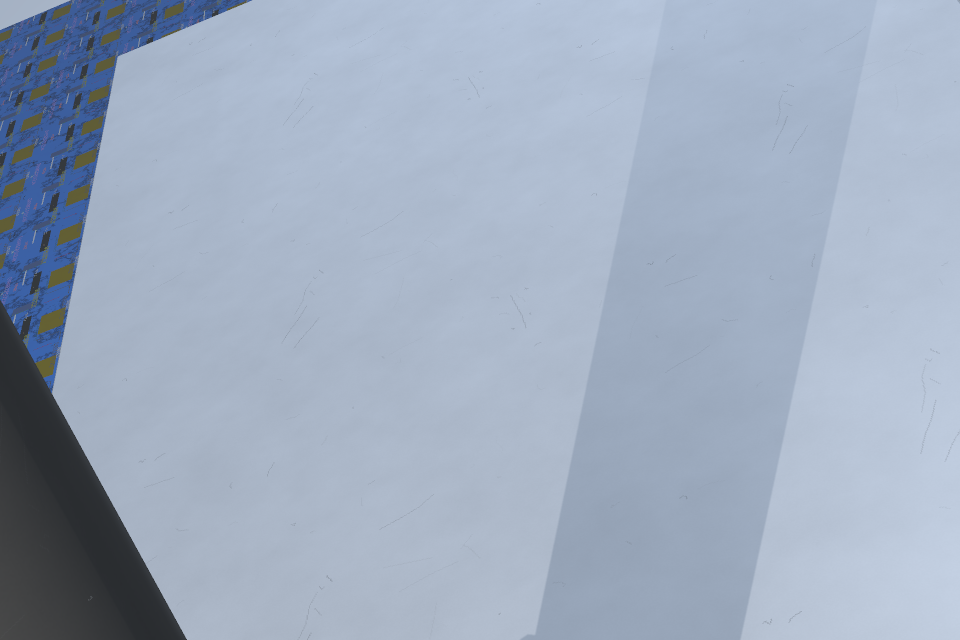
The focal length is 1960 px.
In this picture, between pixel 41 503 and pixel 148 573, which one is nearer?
pixel 41 503

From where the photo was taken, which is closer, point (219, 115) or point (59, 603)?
point (59, 603)

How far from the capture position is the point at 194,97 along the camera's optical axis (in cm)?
156.5

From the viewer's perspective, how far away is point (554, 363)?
1.048 metres

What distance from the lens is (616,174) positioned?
1.192 metres

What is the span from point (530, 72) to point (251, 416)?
366 millimetres

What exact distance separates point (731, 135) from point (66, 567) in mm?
806

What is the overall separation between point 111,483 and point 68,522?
2.337 feet

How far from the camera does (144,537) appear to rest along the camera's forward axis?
41.89 inches

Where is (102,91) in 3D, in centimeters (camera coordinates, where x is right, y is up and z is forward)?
(-77.3, 46.8, 402.0)

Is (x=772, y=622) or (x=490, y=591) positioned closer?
(x=772, y=622)

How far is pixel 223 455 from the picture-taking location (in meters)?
1.102

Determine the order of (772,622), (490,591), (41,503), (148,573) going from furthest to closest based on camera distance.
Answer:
(490,591)
(772,622)
(148,573)
(41,503)

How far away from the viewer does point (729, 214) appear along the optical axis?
1.103 meters

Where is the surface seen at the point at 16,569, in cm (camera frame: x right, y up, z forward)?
(-9.8, -5.3, 41.4)

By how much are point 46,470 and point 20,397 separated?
17mm

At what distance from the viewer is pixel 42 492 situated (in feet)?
1.373

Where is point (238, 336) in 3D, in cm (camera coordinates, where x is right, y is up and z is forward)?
(-14.9, -1.0, 120.9)

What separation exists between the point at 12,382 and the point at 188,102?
1.168 m

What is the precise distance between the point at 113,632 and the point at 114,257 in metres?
0.963

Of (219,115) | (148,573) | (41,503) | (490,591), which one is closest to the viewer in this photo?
(41,503)

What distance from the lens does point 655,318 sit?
1046mm

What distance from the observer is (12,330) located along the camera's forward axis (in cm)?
42.7
